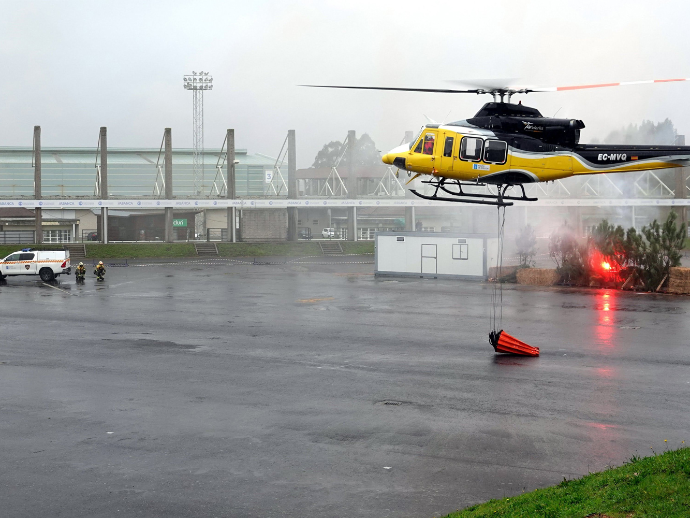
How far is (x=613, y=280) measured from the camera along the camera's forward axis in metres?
35.2

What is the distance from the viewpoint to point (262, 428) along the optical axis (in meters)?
12.5

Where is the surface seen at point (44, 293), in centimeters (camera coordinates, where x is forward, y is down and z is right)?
(3322, 169, -1450)

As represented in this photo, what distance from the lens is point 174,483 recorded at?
32.3ft

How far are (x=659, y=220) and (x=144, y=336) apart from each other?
62.1 m

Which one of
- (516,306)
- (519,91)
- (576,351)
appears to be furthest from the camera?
(516,306)

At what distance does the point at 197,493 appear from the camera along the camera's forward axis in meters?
9.48

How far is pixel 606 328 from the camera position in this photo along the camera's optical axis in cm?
2298

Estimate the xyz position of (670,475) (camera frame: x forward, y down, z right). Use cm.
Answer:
(836, 254, 381)

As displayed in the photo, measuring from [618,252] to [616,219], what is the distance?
4621 cm

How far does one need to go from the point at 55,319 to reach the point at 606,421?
1966 cm

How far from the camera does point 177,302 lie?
29.9 meters

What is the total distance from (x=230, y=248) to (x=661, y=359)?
48.5 metres

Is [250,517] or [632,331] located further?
[632,331]

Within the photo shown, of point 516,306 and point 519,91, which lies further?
point 516,306

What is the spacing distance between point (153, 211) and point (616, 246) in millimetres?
55706

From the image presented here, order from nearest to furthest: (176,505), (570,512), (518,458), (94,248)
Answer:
(570,512) < (176,505) < (518,458) < (94,248)

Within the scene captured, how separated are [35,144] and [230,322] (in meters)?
47.4

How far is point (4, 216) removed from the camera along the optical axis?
69.2 metres

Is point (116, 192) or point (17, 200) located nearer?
point (17, 200)

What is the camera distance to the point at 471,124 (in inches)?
566

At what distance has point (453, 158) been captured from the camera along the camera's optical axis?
14251mm

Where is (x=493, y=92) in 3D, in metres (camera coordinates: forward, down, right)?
(13.99, -3.30, 2.93)
